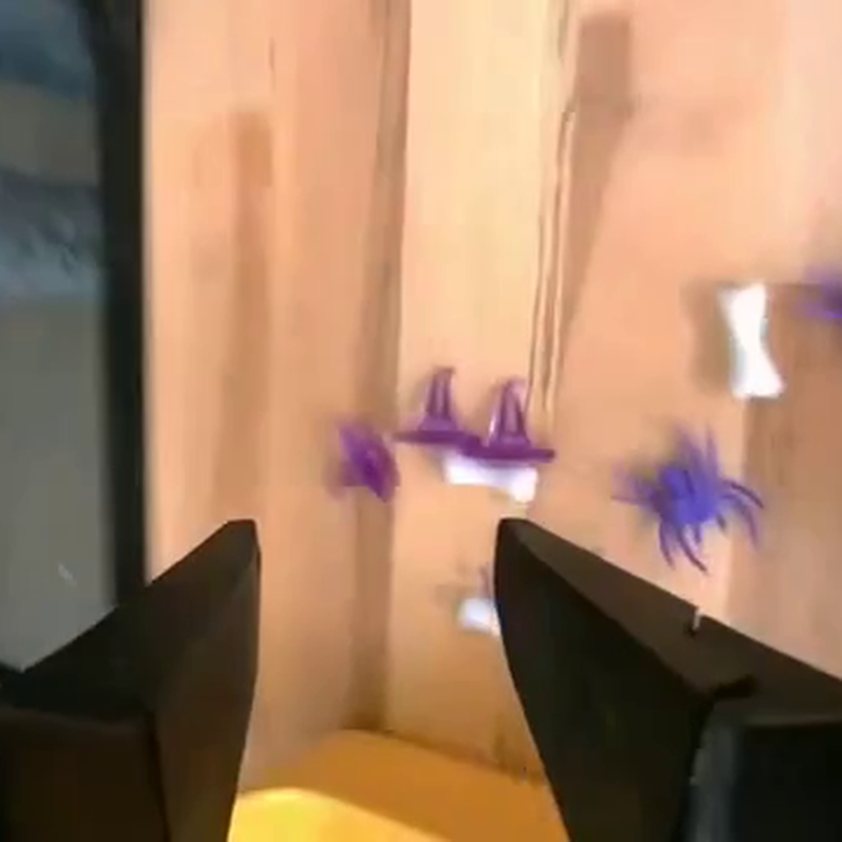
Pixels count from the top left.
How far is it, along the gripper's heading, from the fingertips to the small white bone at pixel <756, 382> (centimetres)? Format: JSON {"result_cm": 7}
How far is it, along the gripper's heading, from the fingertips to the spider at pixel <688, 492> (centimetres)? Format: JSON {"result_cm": 7}
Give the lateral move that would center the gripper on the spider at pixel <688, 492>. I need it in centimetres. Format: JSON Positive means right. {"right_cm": 8}
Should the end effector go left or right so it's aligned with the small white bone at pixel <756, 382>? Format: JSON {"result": "right"}
